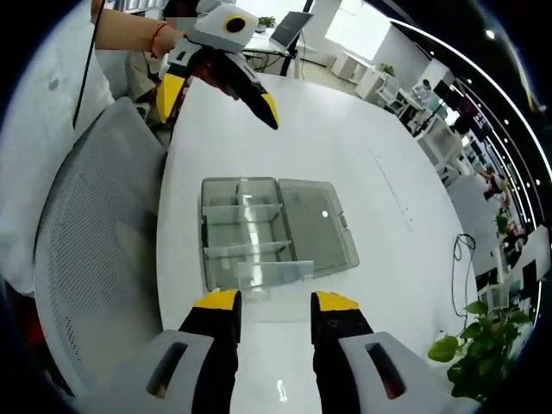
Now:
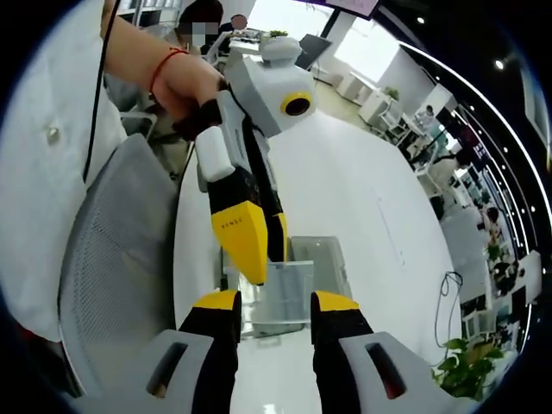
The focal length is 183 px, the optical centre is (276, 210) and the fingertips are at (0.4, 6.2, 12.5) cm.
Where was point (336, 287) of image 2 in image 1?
[336, 235]
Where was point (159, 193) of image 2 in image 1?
[145, 153]
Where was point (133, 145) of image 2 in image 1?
[120, 107]
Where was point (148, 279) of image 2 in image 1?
[131, 241]
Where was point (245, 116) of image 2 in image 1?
[202, 47]
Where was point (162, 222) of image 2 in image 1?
[148, 184]
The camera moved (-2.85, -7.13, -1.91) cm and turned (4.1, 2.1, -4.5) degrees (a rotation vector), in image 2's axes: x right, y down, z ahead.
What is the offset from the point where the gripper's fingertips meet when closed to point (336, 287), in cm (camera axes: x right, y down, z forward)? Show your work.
In image 1: (336, 235)
Lens distortion: too large to triangulate
Estimated depth ≈ 31.1 cm
Right of the camera ≈ 11.4 cm
Down from the camera ≈ 14.6 cm
From the fingertips = (right, down, depth) - fingertips = (11.4, 14.6, 31.1) - (0.4, 6.2, 12.5) = (11.0, 8.4, 18.6) cm
Would the fingertips close on that exact spot? no
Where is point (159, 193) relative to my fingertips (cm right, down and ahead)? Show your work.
In image 1: (145, 153)
Lens distortion: too large to triangulate
Estimated depth ≈ 26.6 cm
Right of the camera ≈ -20.2 cm
Down from the camera ≈ -2.9 cm
From the fingertips = (right, down, depth) - fingertips = (-20.2, -2.9, 26.6) - (0.4, 6.2, 12.5) = (-20.6, -9.1, 14.1) cm
Would the fingertips close on that exact spot? no
